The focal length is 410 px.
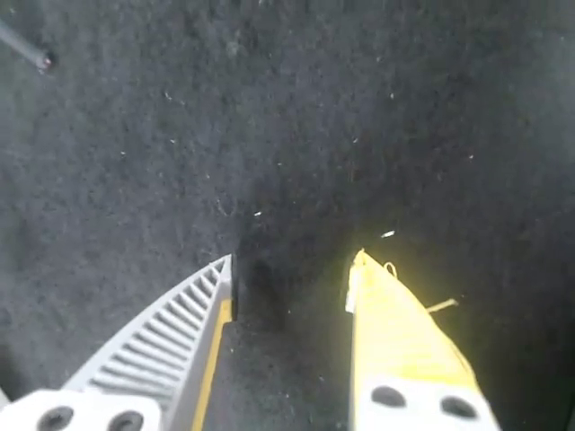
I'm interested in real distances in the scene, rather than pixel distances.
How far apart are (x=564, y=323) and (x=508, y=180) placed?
0.160 feet

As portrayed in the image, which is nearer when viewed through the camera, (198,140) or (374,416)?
(374,416)

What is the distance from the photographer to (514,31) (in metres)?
0.121

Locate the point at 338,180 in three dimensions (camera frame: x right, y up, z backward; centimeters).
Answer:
(1.9, 0.9, -12.7)

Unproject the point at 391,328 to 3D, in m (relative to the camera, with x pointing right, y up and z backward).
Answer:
(0.026, -0.027, -0.092)

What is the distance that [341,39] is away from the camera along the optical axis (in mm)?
125

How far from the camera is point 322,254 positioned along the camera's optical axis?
13.0cm

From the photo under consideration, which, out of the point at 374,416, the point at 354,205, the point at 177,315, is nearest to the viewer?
the point at 374,416

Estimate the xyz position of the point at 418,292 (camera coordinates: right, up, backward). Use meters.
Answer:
(0.043, -0.025, -0.126)

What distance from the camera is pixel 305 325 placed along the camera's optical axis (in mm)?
134

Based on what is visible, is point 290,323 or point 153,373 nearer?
point 153,373

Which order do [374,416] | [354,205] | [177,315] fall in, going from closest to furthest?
[374,416]
[177,315]
[354,205]

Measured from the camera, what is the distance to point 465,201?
12.4 centimetres

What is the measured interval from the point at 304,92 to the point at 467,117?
49mm

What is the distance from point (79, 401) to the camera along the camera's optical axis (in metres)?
0.071

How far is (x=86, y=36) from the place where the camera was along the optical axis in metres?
0.132

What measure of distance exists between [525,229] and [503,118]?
0.034m

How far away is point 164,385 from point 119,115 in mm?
89

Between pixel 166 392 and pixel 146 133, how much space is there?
0.276 feet

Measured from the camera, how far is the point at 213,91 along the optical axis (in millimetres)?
130

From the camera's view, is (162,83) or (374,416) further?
(162,83)

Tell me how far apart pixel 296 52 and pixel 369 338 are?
0.284ft

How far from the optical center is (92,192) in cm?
13.6
